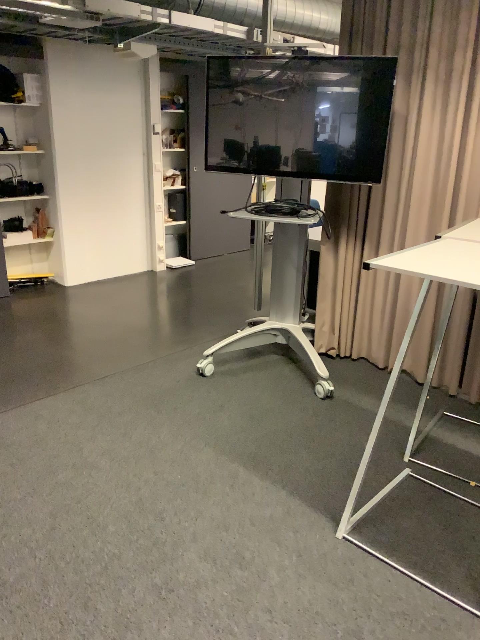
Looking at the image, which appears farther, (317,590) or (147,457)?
(147,457)

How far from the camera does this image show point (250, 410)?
2990 millimetres

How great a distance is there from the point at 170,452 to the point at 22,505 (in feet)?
2.25

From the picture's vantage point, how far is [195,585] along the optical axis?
183cm

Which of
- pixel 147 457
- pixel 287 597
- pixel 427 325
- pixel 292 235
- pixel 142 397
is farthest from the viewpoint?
pixel 292 235

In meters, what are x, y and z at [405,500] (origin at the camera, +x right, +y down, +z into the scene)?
(0.71, 0.80, 2.27)

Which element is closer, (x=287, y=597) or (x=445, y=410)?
(x=287, y=597)

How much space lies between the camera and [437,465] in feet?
8.23

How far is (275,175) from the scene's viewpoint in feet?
10.4

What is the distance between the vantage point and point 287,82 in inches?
118

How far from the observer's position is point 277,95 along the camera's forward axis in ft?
9.98

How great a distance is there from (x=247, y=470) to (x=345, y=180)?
1686mm

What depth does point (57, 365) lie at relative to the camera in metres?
3.48

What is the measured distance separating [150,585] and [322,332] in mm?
2229

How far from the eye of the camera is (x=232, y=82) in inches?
123

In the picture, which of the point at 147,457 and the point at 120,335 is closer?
the point at 147,457

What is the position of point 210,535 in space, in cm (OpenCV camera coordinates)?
(-11, 86, 205)

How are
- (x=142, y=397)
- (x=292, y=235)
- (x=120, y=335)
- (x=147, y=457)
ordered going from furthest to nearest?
1. (x=120, y=335)
2. (x=292, y=235)
3. (x=142, y=397)
4. (x=147, y=457)

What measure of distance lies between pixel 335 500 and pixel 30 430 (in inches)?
61.5

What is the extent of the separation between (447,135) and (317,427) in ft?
5.66

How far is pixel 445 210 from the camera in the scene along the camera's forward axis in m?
2.98

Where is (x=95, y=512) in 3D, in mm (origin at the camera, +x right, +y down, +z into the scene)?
(-584, 810, 2160)

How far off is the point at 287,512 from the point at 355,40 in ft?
8.82
